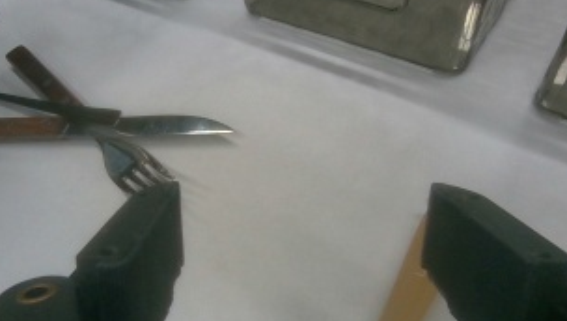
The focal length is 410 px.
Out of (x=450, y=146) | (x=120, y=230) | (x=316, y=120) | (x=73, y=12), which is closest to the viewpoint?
(x=120, y=230)

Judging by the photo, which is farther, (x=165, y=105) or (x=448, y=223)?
(x=165, y=105)

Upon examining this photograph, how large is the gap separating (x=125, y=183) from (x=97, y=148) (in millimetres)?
37

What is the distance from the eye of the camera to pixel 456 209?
88 mm

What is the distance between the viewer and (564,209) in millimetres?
172

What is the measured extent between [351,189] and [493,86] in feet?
0.314

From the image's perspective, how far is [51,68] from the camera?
11.25 inches

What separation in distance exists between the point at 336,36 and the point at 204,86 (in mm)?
86

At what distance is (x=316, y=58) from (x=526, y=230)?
0.623ft

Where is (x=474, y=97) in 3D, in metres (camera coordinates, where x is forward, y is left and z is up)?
(0.214, -0.098, 0.032)

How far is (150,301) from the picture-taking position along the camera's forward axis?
2.92 inches

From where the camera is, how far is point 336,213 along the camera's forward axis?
0.186 m

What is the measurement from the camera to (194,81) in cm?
25.4

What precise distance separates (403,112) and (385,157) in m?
0.031

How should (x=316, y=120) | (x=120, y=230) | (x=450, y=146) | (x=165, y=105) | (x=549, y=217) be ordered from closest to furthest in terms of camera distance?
(x=120, y=230), (x=549, y=217), (x=450, y=146), (x=316, y=120), (x=165, y=105)

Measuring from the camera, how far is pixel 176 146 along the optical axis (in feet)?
0.737

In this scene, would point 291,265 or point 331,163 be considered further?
point 331,163

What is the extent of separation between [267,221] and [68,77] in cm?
18.7

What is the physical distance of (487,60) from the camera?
8.96 inches

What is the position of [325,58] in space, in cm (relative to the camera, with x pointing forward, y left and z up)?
(24.8, -2.5, 6.1)

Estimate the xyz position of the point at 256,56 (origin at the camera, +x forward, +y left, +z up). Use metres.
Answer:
(0.259, 0.017, 0.065)

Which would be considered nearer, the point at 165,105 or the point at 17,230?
the point at 17,230

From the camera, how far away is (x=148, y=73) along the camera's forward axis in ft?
0.870
